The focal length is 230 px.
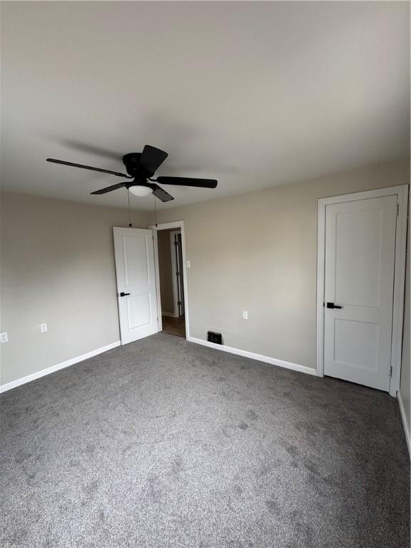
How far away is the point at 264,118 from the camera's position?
1466 mm

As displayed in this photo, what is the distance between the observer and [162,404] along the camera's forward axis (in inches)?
94.7

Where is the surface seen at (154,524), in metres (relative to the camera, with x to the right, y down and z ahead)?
(-0.30, 1.46, 1.34)

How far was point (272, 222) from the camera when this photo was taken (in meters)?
3.02

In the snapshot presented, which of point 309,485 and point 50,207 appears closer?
point 309,485

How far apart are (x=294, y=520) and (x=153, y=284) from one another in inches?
147

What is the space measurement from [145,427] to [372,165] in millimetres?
3342

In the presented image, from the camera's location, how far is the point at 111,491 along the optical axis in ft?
5.05

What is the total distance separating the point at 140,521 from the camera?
4.47 ft

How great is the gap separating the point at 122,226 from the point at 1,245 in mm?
1673

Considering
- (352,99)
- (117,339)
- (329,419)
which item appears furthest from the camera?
(117,339)

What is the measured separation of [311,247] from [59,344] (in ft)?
11.9

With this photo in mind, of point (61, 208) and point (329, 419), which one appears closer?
point (329, 419)

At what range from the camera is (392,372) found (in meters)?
2.39

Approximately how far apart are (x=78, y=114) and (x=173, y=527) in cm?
246

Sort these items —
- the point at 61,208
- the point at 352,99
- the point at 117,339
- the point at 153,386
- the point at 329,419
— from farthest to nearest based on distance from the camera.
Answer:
the point at 117,339 → the point at 61,208 → the point at 153,386 → the point at 329,419 → the point at 352,99

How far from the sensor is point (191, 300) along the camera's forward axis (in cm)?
403

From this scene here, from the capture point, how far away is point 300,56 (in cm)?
101

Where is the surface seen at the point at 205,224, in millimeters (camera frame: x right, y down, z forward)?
(6, -788, 3676)

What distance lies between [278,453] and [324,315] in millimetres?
1537

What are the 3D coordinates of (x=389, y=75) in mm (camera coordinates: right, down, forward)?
(900, -973, 1133)

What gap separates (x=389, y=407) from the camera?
225 centimetres
